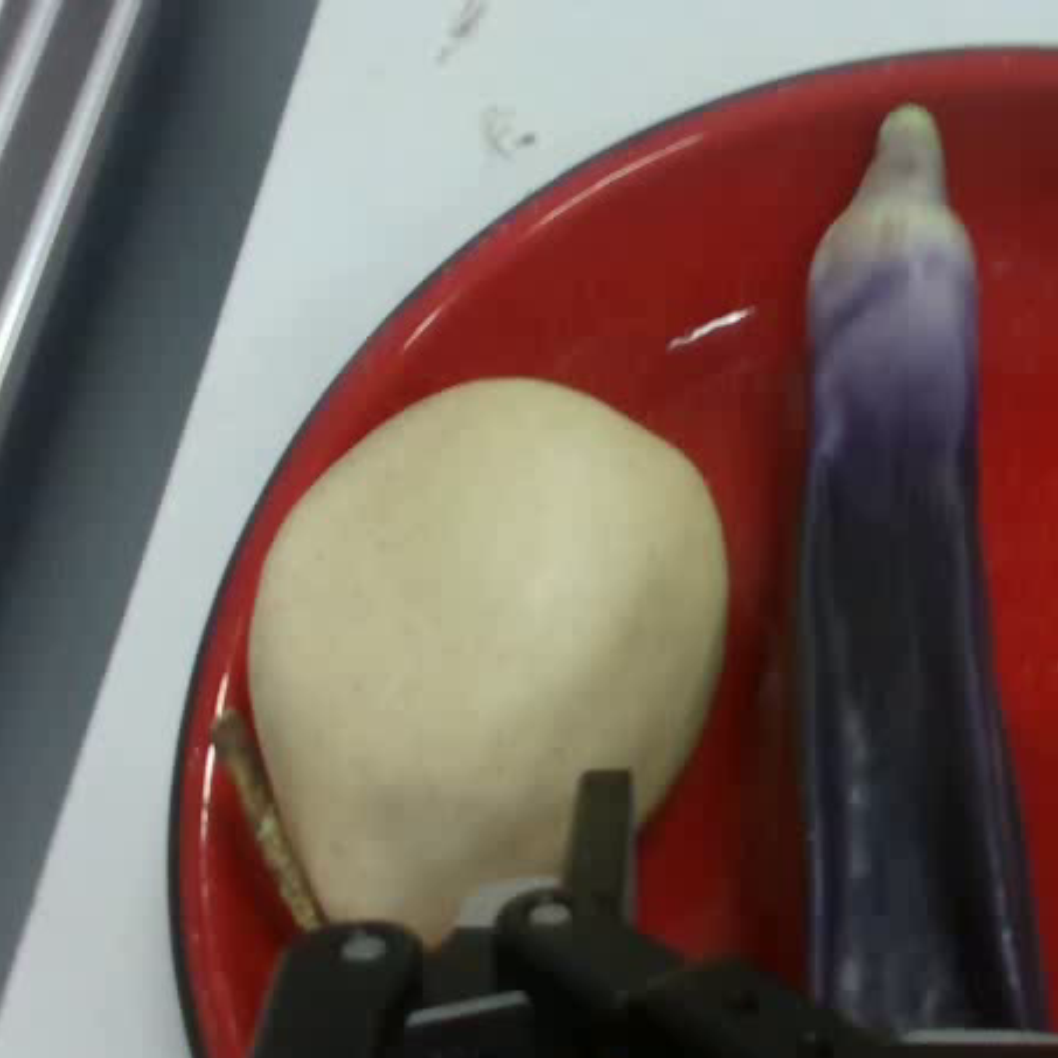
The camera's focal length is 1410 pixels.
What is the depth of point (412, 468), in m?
0.211
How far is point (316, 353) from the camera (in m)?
0.304
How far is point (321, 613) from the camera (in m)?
0.206
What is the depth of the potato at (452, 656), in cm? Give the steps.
Physical size ≈ 7.9 cm
Edge pixels: (266, 766), (710, 504)
Apparent size = √((710 − 266)² + (766 − 504)²) = 516 px
Distance = focal length × physical size / apparent size = 1410 × 7.9 / 516 = 21.6 cm
